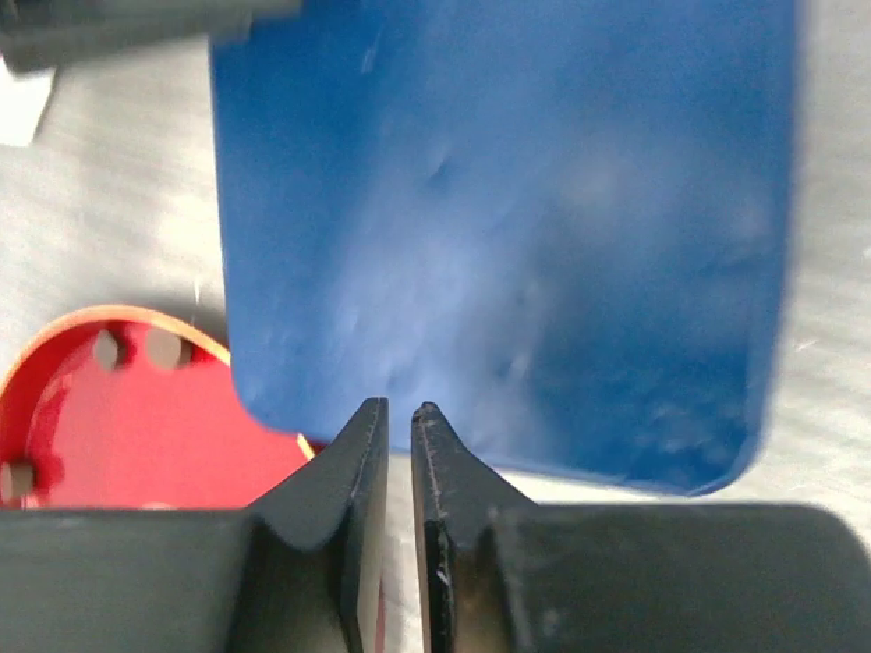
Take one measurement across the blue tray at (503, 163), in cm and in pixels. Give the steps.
Real size ≈ 18.2 cm
Edge pixels: (225, 247), (785, 247)
Apparent size = 785 − 225 = 560 px
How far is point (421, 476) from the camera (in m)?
0.101
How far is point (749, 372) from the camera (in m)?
0.153
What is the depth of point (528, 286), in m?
0.177
